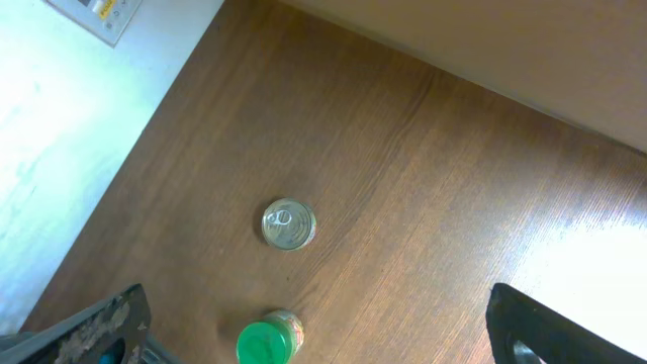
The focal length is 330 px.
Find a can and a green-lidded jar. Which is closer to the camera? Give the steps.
Can: at (288, 222), depth ~ 47.5 cm
Green-lidded jar: at (270, 339), depth ~ 39.9 cm
Depths: 39.9 < 47.5
Closer: green-lidded jar
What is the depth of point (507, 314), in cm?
8.4
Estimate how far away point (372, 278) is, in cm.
46.6
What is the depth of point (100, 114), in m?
0.52
